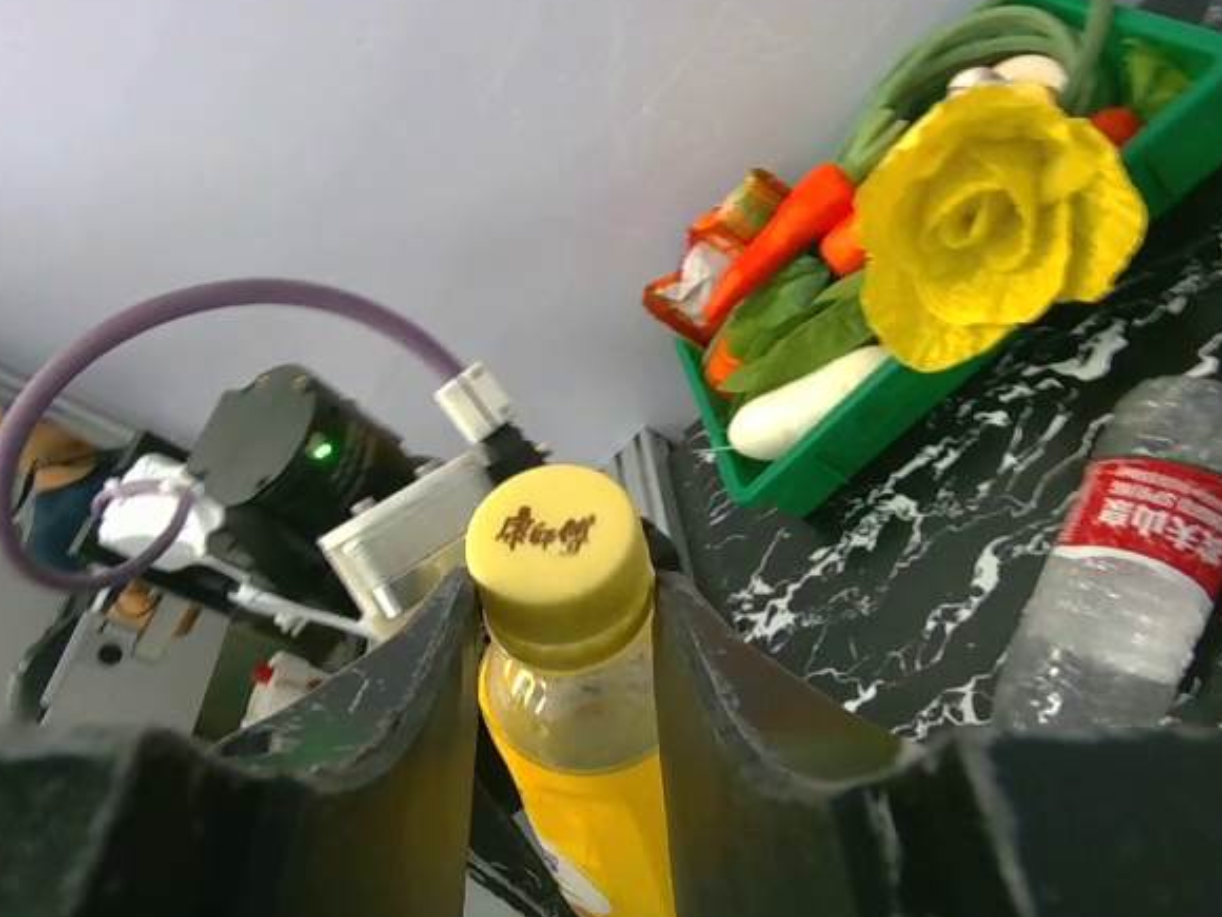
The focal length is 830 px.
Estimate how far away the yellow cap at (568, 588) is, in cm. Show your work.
True span ≈ 3.5 cm
Endpoints: (529, 470), (593, 662)
Span in pixels = √((593 − 529)² + (662 − 470)²) = 202 px
Distance = focal length × true span / span in pixels = 830 × 3.5 / 202 = 14.4 cm
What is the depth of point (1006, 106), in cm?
38.6
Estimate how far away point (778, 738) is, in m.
0.075
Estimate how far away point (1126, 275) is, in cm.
48.1
